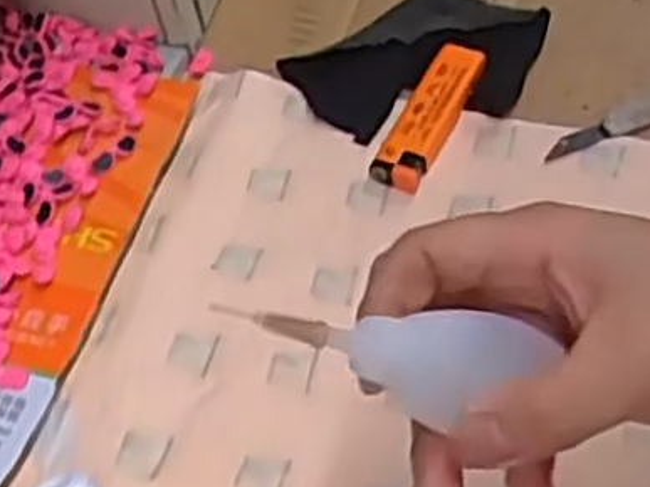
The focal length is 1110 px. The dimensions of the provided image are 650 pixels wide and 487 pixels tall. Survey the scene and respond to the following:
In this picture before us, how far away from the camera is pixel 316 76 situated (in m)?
0.516

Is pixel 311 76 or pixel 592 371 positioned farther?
pixel 311 76

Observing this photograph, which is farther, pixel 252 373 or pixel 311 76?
pixel 311 76

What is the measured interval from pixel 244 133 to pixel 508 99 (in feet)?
0.398

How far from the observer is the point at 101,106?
1.652ft

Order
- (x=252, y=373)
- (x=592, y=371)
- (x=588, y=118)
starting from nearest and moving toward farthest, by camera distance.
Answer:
1. (x=592, y=371)
2. (x=252, y=373)
3. (x=588, y=118)

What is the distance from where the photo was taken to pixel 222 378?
0.437m

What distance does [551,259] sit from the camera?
297 mm

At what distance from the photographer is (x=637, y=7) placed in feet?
1.723

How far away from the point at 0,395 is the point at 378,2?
0.860 ft

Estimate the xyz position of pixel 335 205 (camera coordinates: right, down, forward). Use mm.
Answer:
(4, -17, 483)

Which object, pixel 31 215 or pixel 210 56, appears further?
pixel 210 56

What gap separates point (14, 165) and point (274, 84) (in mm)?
125

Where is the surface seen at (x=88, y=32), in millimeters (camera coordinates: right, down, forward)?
(-115, -102, 533)

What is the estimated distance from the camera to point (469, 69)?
50.1 centimetres

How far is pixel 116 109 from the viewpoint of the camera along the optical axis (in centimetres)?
50.1

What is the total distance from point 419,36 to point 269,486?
0.729 feet

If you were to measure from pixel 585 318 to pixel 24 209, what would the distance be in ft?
0.891

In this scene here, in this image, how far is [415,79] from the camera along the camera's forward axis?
510mm

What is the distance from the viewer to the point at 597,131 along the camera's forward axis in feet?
1.592

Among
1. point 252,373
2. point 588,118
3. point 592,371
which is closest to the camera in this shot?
point 592,371

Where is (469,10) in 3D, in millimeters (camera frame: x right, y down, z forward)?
(69, -111, 521)

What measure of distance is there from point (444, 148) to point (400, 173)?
0.95 inches
